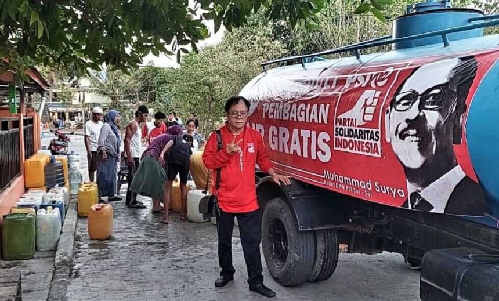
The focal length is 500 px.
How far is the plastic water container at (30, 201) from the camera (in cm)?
716.8
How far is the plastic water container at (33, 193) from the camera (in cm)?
773.0
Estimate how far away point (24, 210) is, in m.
6.410
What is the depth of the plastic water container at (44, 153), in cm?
1171.1
